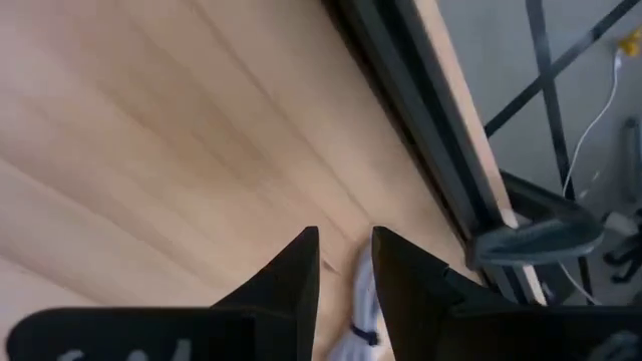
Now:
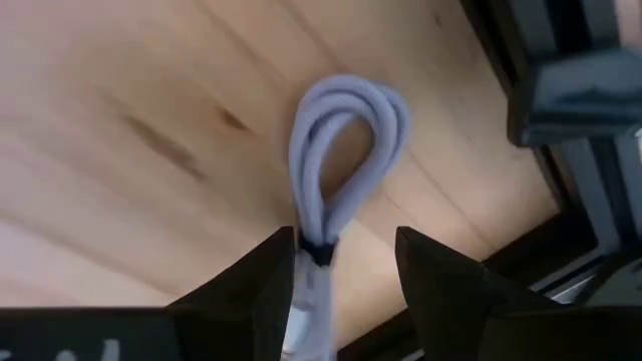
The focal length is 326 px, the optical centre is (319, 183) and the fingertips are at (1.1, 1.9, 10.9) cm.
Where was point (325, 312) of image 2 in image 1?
out of view
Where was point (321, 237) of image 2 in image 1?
[372, 327]
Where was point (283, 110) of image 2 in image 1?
[350, 256]
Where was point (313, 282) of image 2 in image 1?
[365, 359]
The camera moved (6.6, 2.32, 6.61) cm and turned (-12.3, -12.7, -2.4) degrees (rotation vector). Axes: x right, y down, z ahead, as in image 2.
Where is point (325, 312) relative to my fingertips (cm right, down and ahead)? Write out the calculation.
Match in image 1: out of view, so can't triangulate
Depth by eye ~ 12.6 cm
Right of the camera = (x - centre x) * depth / focal length = (325 - 319) * 12.6 / 326 = 0.2 cm
Down from the camera = (y - centre y) * depth / focal length = (312 - 183) * 12.6 / 326 = 5.0 cm
From the fingertips = (right, down, depth) - fingertips = (0.2, 5.0, 12.6) - (1.1, 1.9, 10.9) = (-0.9, 3.1, 1.7) cm
Is that point where the fingertips would close? no
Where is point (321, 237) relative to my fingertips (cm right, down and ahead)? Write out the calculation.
Match in image 1: (372, 327)
Lens distortion: small
Without the rotation = (372, 327) rotated by (12.3, 12.7, 2.4) degrees = (439, 259)
Parallax in x = 439 - 321 = 118 px
Pixels from centre = 439 - 319 = 120 px
Depth = (focal length * move right - pixels from centre * move ahead) / parallax = (326 * 6.6 - 120 * 6.61) / 118 = (2151.6 - 793.2) / 118 = 1358.4 / 118 = 11.5 cm
Right of the camera = (x - centre x) * depth / focal length = (321 - 319) * 11.5 / 326 = 0.1 cm
Down from the camera = (y - centre y) * depth / focal length = (237 - 183) * 11.5 / 326 = 1.9 cm
From the fingertips = (right, down, depth) - fingertips = (0.1, 1.9, 11.5) - (1.1, 1.9, 10.9) = (-1.0, 0.0, 0.6) cm
Is that point where the fingertips would close? maybe
